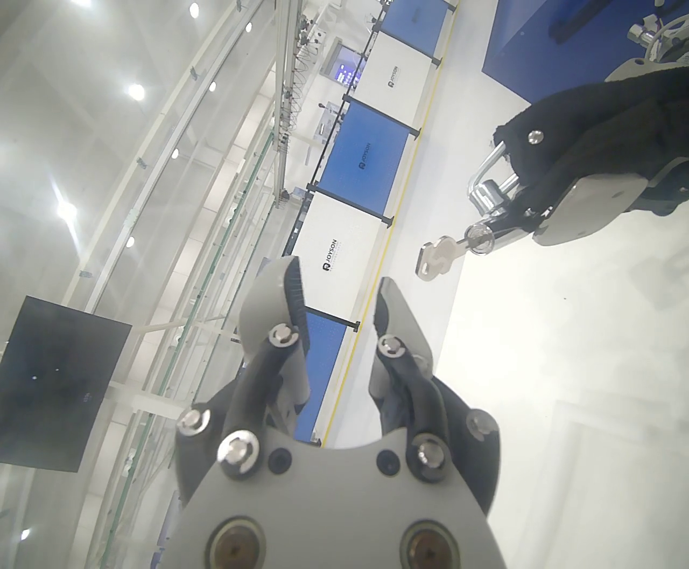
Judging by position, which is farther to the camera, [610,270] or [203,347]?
[203,347]

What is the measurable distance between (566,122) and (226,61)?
6499 mm

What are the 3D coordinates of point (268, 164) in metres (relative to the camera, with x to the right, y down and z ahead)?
(-1.350, -2.474, 5.254)

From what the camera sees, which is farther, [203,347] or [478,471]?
[203,347]

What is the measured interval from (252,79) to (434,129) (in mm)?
3969

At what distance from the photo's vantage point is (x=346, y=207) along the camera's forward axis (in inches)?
133.68

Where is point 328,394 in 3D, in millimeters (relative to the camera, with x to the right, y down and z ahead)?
(-71, 1344, 3146)

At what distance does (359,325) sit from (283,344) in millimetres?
3225

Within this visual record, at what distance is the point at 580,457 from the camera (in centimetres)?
27.6

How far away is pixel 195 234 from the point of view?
501.7 centimetres

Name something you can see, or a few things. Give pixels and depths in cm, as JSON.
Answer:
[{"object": "keyhole", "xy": [479, 237], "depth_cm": 13.8}]

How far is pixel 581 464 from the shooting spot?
273 millimetres

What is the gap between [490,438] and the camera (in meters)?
0.07

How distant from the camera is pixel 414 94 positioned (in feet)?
12.20

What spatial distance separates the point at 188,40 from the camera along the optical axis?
155.53 inches

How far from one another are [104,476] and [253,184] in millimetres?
5667

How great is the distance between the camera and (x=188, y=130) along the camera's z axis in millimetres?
4347
